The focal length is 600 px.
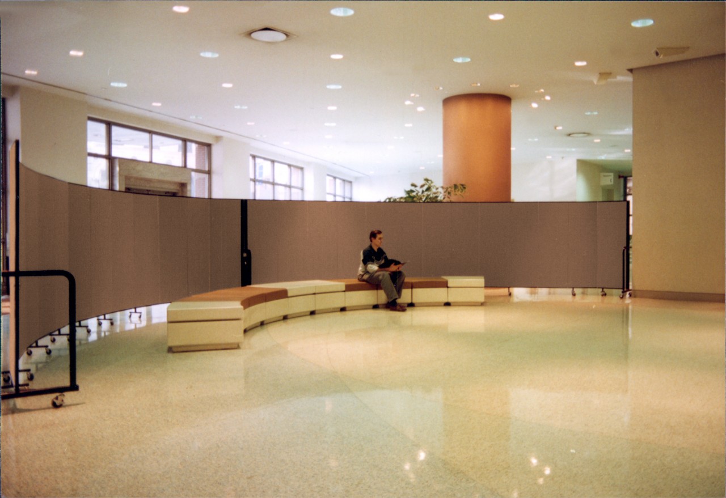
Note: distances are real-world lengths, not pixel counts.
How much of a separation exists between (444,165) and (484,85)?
2.22 meters

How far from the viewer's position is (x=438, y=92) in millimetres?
14672

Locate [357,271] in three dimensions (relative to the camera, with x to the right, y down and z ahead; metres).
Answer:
(-0.12, 0.48, 13.02)

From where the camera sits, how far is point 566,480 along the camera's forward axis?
3385 millimetres

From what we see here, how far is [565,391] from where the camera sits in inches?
209

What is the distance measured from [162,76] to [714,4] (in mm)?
10378

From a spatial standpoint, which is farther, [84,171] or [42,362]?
[84,171]

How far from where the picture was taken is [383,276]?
10.7 metres

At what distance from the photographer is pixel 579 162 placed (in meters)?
29.1

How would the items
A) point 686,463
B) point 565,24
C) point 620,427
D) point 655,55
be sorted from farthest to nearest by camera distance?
point 655,55
point 565,24
point 620,427
point 686,463

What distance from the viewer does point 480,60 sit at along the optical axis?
11.8m

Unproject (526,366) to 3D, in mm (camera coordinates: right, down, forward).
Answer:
(1694, 1220, 6266)

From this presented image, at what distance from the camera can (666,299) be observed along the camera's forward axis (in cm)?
1229

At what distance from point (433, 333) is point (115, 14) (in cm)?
675

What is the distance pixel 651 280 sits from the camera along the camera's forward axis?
41.1 feet

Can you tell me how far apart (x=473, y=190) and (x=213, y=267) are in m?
6.79

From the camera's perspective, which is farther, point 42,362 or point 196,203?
point 196,203

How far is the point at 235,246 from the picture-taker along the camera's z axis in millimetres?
11422

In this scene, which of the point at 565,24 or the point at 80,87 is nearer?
the point at 565,24

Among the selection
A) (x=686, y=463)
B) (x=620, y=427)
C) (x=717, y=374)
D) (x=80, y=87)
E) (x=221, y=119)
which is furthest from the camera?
(x=221, y=119)

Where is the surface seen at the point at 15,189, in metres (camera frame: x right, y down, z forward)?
(-2.92, -0.50, 5.07)

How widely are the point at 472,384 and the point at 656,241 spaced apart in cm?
873

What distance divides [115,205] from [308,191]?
65.9 ft
